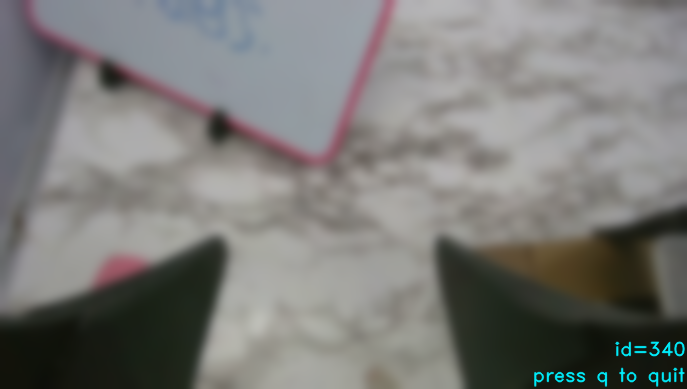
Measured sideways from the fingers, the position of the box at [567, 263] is 19.3 cm to the right.
